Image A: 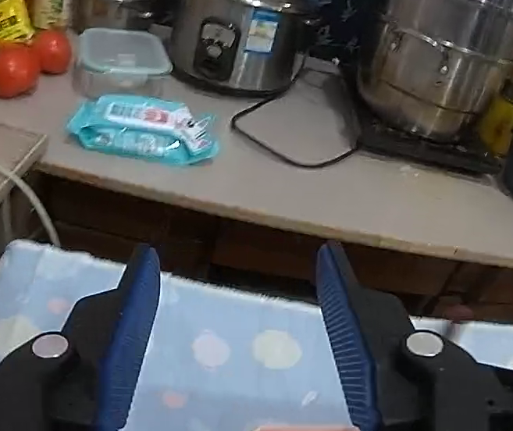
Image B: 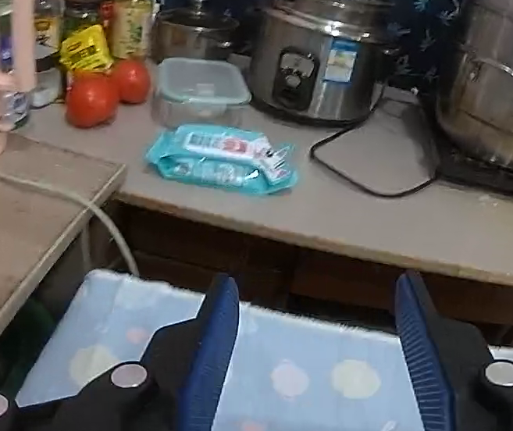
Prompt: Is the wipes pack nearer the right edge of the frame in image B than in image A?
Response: Yes.

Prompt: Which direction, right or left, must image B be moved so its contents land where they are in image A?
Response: Left.

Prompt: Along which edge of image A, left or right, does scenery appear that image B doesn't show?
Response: Right.

